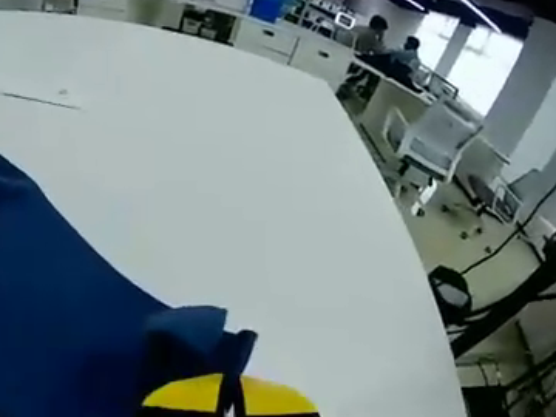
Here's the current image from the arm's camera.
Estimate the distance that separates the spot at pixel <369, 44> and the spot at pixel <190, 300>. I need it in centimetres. It's about 451.4 centimetres.
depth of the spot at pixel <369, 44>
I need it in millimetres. 3872 millimetres or so.
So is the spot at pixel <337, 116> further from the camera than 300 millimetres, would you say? Yes.
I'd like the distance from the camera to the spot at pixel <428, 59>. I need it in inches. The camera is 198.1 inches from the spot at pixel <428, 59>.
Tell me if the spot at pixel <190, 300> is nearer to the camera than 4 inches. No.
